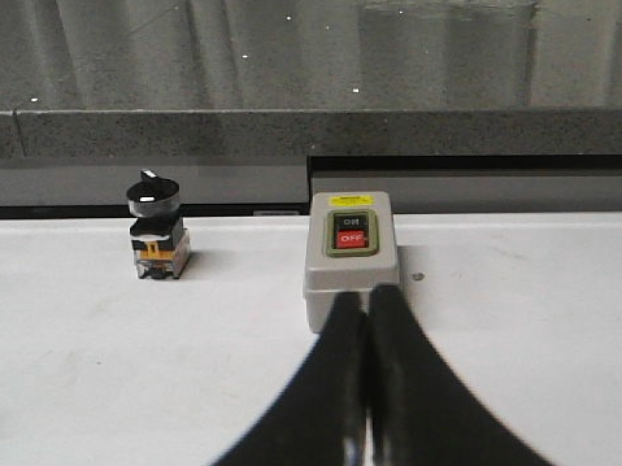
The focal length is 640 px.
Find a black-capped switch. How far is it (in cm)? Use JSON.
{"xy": [156, 226], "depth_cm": 44.6}
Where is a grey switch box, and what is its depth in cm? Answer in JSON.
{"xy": [351, 257], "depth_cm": 40.0}
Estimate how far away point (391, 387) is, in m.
0.08
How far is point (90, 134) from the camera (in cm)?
51.3
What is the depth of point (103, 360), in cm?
38.6
